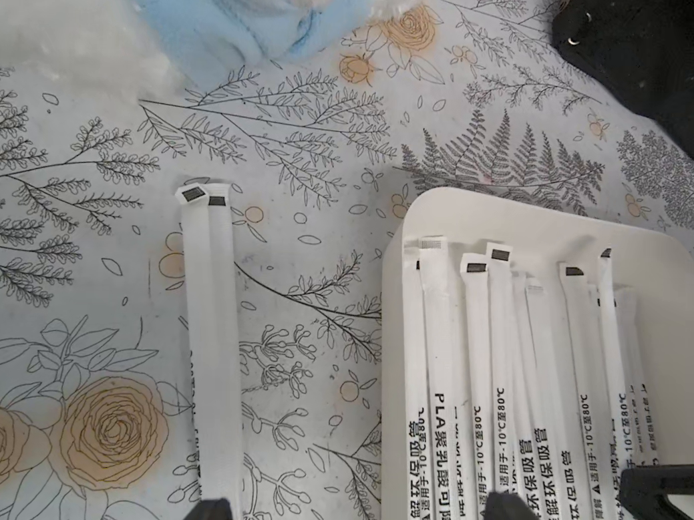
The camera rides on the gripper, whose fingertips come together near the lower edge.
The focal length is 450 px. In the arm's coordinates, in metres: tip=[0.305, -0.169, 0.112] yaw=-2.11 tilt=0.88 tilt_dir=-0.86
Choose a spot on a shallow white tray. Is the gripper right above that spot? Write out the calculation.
Shallow white tray: at (550, 235)
Where the gripper would land: (264, 476)
Error right in the picture ≈ 0.142 m
Error up in the picture ≈ 0.109 m
Picture right, in the arm's axes = (cos(yaw), sin(yaw)) = (cos(-2.11), sin(-2.11)) = (-0.513, -0.858)
Picture up, in the arm's axes = (-sin(yaw), cos(yaw)) = (0.858, -0.513)
Move = error right × picture right + error up × picture up = 0.142 × (-0.513, -0.858) + 0.109 × (0.858, -0.513) = (0.021, -0.178) m
Target = tip + move = (0.305, -0.169) + (0.021, -0.178) = (0.326, -0.347) m
Length of the move = √(0.021² + (-0.178)²) = 0.179 m
Lined up (within 0.02 m)? 0.179 ≥ 0.02, so no
